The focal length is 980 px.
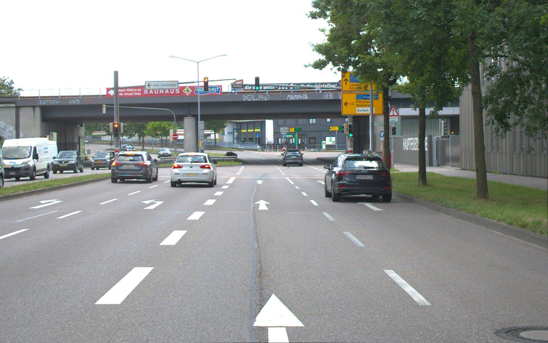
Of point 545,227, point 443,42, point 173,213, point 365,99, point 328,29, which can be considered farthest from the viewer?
point 365,99

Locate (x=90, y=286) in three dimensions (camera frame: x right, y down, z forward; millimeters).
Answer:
(-2030, 1314, 10943)

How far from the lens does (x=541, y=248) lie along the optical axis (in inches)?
619

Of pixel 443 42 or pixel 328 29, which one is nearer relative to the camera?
pixel 443 42

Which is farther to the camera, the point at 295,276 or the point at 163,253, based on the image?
the point at 163,253

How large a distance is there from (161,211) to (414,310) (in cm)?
1523

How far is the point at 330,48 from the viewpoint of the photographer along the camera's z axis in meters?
43.6

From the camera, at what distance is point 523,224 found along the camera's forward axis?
17.9 metres

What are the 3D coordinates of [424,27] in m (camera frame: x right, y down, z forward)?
(4.58, -4.20, 29.43)

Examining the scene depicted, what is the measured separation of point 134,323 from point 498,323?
3.27 metres

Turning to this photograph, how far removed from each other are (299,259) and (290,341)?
233 inches

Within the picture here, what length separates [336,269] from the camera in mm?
12775

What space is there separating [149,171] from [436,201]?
1944cm

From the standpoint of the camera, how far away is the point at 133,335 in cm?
811

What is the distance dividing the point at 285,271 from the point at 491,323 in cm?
404

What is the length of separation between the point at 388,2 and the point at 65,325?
57.0 feet

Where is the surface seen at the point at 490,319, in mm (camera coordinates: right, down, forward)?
(1999, 1377, 8948)

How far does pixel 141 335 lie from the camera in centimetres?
805

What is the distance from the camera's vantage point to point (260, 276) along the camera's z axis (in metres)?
12.0

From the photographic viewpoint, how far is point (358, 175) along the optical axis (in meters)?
28.0

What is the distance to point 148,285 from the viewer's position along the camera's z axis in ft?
36.3

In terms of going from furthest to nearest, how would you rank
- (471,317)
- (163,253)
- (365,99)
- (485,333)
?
1. (365,99)
2. (163,253)
3. (471,317)
4. (485,333)

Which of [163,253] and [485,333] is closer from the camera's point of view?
[485,333]
